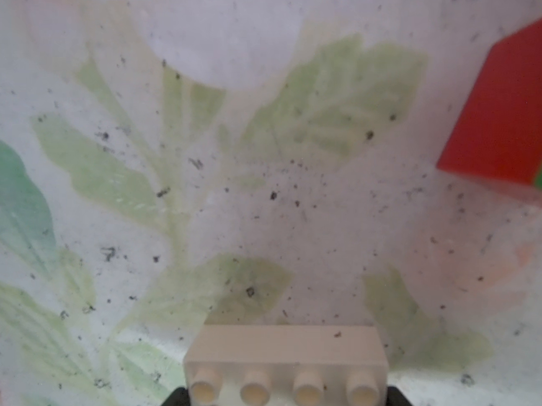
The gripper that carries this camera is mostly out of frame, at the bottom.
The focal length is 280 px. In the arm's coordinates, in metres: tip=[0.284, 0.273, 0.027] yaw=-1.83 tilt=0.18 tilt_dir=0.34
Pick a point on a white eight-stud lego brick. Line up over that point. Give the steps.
White eight-stud lego brick: pixel (286, 394)
Going straight down, the gripper lands at: (288, 399)
Offset right in the picture ≈ 0.000 m
Offset up in the picture ≈ 0.007 m
Picture right, in the arm's axes = (cos(yaw), sin(yaw)) = (cos(-1.83), sin(-1.83)) = (-0.256, -0.967)
Picture up, in the arm's axes = (-sin(yaw), cos(yaw)) = (0.967, -0.256)
Move = offset right × picture right + offset up × picture up = 0.000 × (-0.256, -0.967) + 0.007 × (0.967, -0.256) = (0.007, -0.002) m
Target = tip + move = (0.284, 0.273) + (0.007, -0.002) = (0.291, 0.271) m
Length of the move = √(0.007² + (-0.002)²) = 0.007 m
Lined up already (within 0.02 m)? 0.007 < 0.02, so yes
